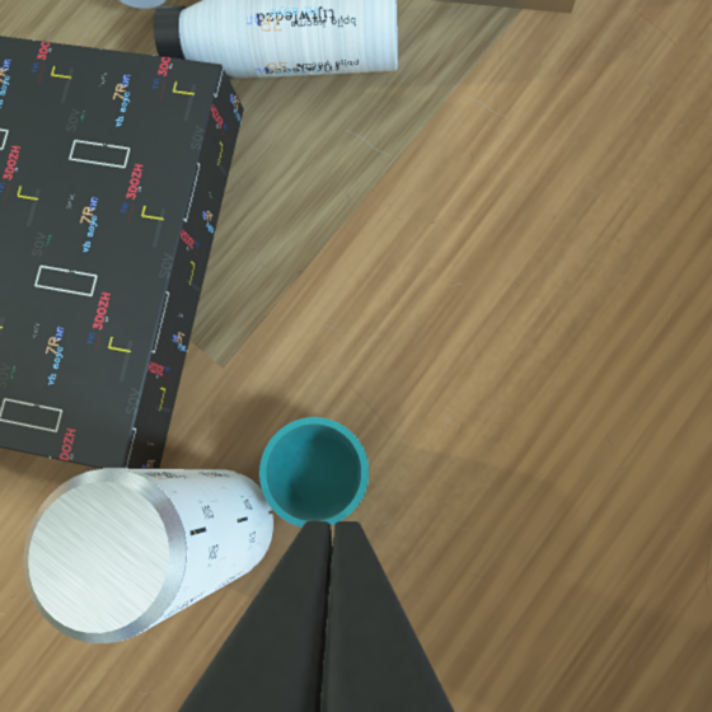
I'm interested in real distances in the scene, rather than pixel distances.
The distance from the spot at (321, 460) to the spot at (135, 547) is 5 inches.
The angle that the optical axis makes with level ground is 79°.
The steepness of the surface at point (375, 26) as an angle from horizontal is 34°.
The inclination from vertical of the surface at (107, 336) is 90°.
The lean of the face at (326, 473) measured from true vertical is 90°.
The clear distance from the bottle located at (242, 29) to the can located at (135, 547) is 8 inches.
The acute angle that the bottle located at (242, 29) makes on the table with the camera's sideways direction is 0°.
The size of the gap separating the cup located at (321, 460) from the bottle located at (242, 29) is 7 inches.
